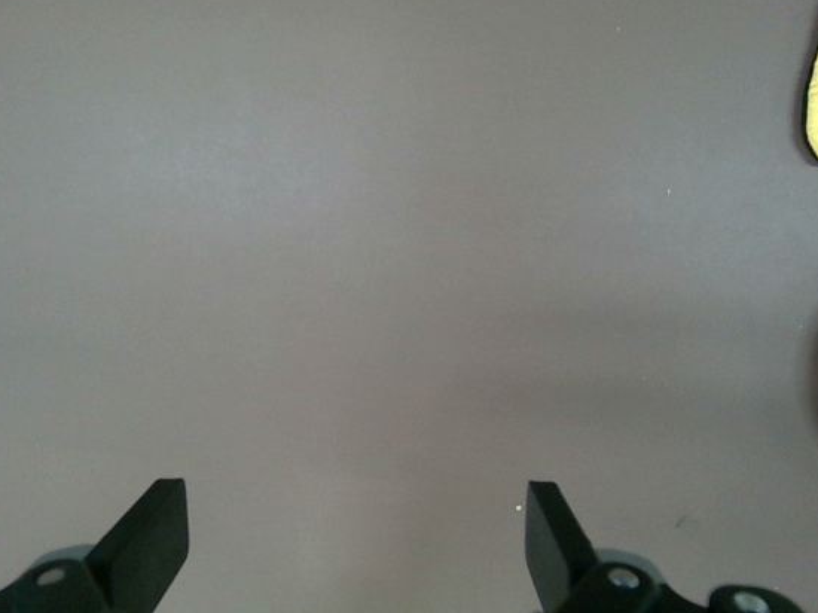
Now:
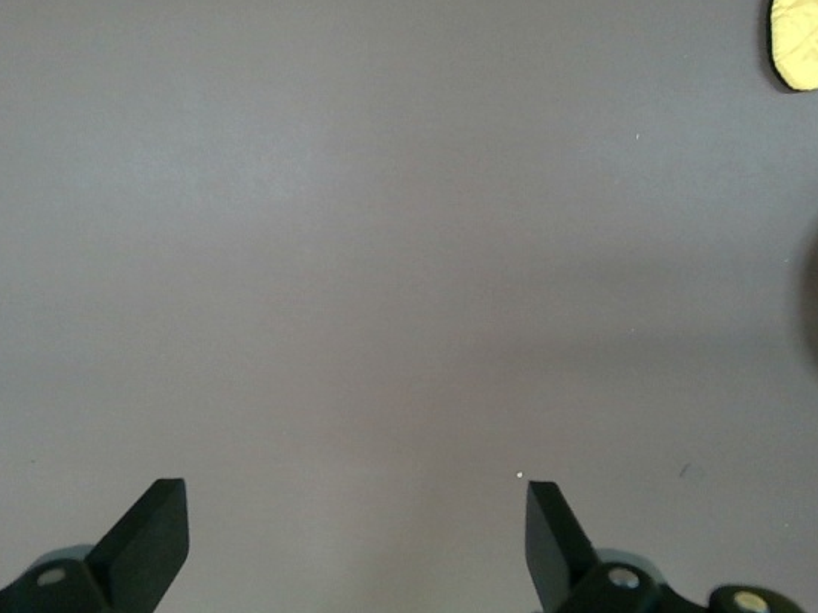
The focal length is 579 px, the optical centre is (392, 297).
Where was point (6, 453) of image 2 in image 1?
[14, 429]
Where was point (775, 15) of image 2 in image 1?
[812, 92]
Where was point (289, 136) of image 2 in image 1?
[333, 152]
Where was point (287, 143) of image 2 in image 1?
[330, 159]
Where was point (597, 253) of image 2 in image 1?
[618, 299]
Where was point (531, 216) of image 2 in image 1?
[558, 256]
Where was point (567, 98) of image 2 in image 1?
[605, 147]
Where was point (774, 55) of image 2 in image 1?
[807, 129]
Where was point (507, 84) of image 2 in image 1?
[549, 127]
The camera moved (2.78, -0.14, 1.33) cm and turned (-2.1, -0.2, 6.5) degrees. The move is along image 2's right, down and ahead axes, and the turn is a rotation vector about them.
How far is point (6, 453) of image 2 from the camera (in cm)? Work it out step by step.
Same point in image 1: (14, 429)
Lens distortion: small
With the camera's turn undone = (14, 429) rotated by (2.1, 0.2, -6.5) degrees = (36, 448)
Shift in x = 36 − 6 = 30 px
Pixels from centre = 36 − 392 = -356 px
Depth = (focal length × move right − pixels from centre × move ahead) / shift = (579 × 2.78 − (-356) × 1.33) / 30 = (1609.62 − (-473.48)) / 30 = 2083.1 / 30 = 69.4 cm
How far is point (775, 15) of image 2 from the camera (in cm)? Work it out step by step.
Same point in image 1: (812, 92)
Lens distortion: small
With the camera's turn undone = (812, 92) rotated by (2.1, 0.2, -6.5) degrees = (794, 20)
Shift in x = 794 − 775 = 19 px
Pixels from centre = 794 − 392 = 402 px
Depth = (focal length × move right − pixels from centre × move ahead) / shift = (579 × 2.78 − 402 × 1.33) / 19 = (1609.62 − 534.66) / 19 = 1074.96 / 19 = 56.6 cm
